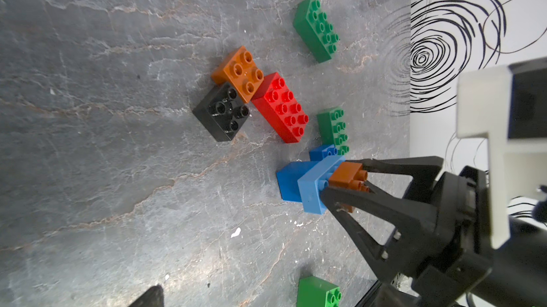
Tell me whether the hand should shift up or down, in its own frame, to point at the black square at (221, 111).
up
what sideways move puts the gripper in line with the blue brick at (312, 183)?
right by 3.8 cm
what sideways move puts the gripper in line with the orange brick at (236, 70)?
left by 2.6 cm
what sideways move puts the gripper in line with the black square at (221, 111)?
left by 3.6 cm
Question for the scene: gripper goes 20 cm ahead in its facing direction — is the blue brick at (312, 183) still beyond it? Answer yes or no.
no
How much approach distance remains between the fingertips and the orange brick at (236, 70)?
about 13.1 cm
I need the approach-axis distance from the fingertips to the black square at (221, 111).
about 10.6 cm
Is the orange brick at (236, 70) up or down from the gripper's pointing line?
up
